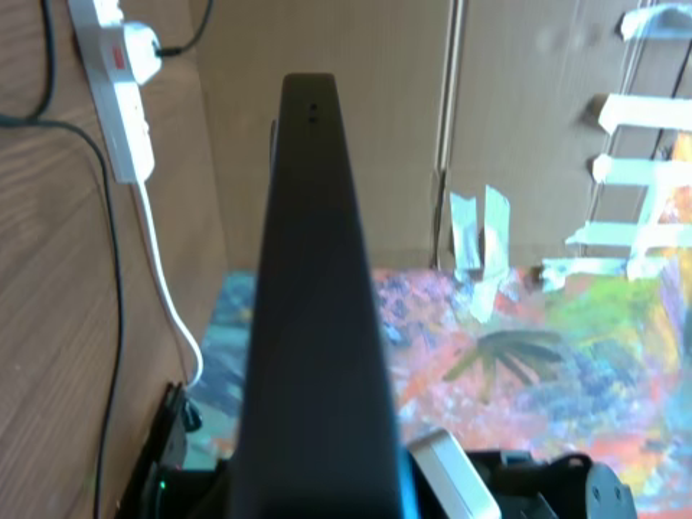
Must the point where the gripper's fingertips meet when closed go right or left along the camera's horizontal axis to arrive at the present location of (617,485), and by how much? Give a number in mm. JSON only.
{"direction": "right", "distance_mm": 159}

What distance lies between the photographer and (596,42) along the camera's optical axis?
82.1 centimetres

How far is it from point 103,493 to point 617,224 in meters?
1.024

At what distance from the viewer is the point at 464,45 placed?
80.8 cm

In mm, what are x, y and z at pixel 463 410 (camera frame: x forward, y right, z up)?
(1253, 306, -398)

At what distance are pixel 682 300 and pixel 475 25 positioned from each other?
0.804 meters

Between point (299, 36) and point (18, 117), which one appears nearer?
point (18, 117)

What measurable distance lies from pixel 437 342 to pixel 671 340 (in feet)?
1.862

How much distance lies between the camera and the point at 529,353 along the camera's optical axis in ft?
3.845

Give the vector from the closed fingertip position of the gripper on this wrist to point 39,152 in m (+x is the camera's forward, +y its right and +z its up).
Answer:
(0.250, -0.230, 0.117)

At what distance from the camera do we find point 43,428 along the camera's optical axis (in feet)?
1.127

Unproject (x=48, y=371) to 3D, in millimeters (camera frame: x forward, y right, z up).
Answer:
(349, -233, -88)

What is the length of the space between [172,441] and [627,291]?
1018mm

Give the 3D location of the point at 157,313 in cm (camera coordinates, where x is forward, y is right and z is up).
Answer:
(58.0, -24.0, -6.9)

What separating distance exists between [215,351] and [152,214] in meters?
0.604

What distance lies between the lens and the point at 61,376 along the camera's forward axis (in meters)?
0.367

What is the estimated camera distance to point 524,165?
0.923 m

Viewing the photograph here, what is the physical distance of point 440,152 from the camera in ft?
2.949

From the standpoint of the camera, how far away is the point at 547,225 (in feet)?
3.266

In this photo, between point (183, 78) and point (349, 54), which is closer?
point (183, 78)

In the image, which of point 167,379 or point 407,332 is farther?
point 407,332

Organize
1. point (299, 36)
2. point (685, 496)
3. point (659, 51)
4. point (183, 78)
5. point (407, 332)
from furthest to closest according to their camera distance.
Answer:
point (685, 496) → point (407, 332) → point (659, 51) → point (299, 36) → point (183, 78)

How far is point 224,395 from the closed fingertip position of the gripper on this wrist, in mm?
1148

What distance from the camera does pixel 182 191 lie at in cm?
69.3

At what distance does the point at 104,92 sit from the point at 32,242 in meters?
0.172

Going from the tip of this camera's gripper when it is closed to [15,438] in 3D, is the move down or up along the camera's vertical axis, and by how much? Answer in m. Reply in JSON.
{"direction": "down", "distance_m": 0.092}

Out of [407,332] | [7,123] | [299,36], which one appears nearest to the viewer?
[7,123]
